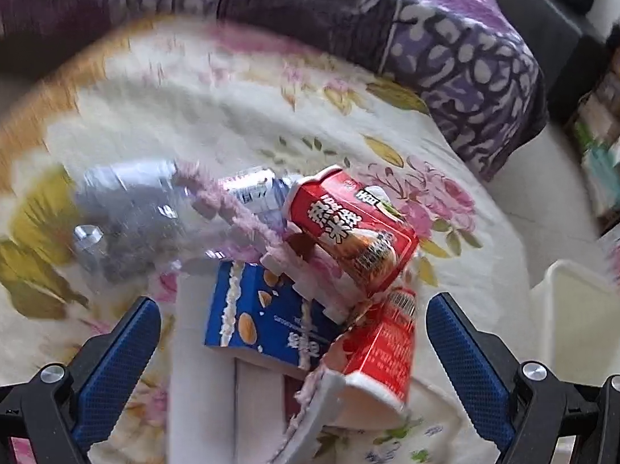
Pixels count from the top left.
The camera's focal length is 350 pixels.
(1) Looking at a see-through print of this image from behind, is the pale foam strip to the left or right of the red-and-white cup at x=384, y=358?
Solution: right
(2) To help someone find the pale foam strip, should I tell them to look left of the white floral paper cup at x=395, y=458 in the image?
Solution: yes
